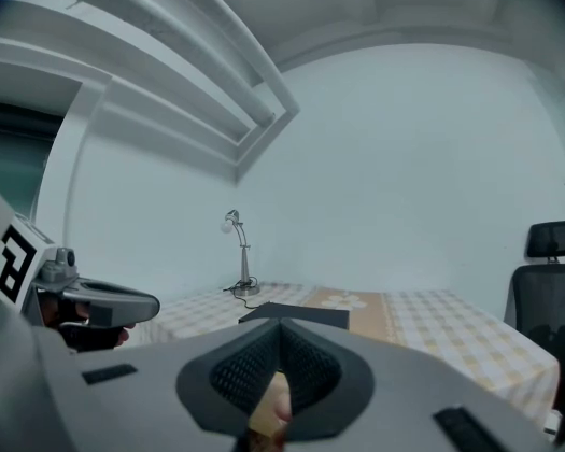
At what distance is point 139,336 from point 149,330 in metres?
0.153

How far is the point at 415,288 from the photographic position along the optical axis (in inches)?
23.36

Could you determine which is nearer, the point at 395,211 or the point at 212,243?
the point at 395,211

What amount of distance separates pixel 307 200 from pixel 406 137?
638 mm

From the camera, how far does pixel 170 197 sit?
72.4cm

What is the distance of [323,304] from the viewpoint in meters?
0.593

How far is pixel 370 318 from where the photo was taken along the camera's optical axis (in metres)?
0.427

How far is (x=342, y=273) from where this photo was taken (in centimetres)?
76.4

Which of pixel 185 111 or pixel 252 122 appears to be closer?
pixel 185 111

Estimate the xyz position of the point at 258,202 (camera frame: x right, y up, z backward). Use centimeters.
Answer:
(-15.4, 15.3, -104.9)

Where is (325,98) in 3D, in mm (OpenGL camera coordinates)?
(281, 835, -901)

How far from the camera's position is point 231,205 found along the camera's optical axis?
1.109 meters

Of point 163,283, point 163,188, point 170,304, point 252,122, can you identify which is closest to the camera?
point 170,304

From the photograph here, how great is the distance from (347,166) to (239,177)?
29.38 inches

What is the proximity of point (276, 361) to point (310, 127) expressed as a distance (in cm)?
111.5

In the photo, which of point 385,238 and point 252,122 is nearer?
point 385,238

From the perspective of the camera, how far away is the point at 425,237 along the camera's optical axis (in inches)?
23.79

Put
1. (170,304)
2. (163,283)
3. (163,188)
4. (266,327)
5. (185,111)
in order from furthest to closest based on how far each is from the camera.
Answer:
(185,111) > (163,188) > (163,283) > (170,304) > (266,327)

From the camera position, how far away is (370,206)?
0.738 metres

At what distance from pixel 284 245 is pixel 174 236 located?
599mm

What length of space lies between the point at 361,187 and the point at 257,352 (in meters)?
0.850

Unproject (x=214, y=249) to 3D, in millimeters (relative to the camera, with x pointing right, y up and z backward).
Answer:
(-414, -138, -932)

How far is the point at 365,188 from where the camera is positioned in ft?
2.484
